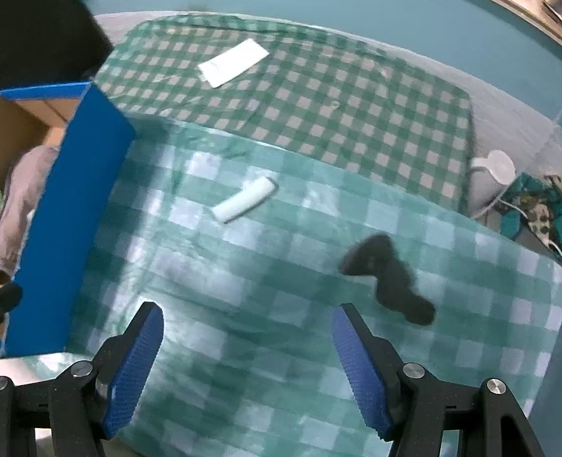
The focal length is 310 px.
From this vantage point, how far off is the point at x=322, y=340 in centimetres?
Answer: Maybe 29.1 cm.
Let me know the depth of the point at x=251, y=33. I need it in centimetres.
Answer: The point at x=251, y=33 sits about 80.6 cm away.
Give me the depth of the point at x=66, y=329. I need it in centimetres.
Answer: Estimated at 29.3 cm.
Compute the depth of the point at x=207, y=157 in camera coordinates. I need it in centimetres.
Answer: That's 34.7 cm.
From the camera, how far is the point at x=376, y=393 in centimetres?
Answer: The camera is 7.6 cm from the point at x=376, y=393.
